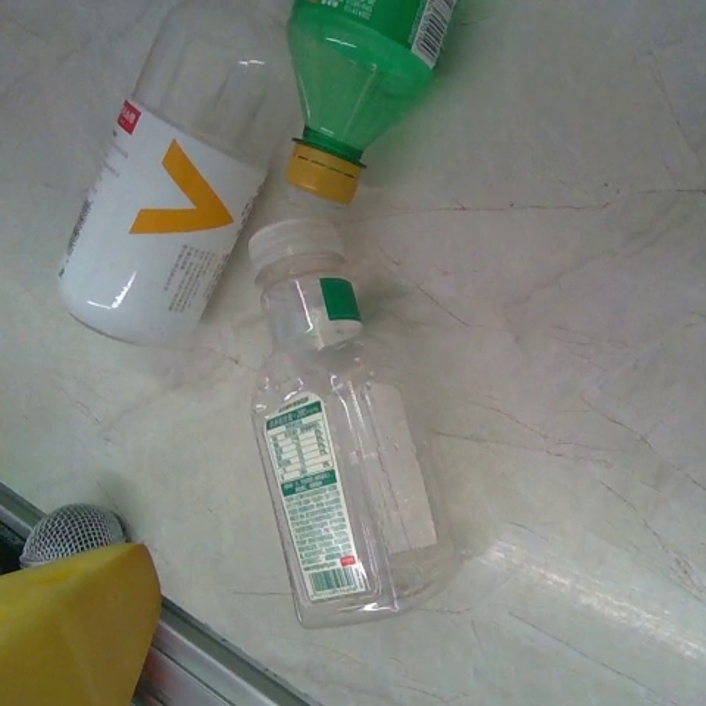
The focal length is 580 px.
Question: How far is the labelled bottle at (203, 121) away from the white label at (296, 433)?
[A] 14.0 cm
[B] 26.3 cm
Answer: [A] 14.0 cm

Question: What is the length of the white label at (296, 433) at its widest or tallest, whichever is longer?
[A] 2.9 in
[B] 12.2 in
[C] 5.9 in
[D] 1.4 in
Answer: [A] 2.9 in

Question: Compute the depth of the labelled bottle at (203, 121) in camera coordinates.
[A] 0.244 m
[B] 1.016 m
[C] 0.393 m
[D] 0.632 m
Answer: [A] 0.244 m

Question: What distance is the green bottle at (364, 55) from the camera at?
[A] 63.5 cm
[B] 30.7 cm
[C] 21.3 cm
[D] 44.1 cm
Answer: [C] 21.3 cm

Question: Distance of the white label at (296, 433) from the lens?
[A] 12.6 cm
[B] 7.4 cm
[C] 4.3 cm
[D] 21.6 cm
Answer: [D] 21.6 cm

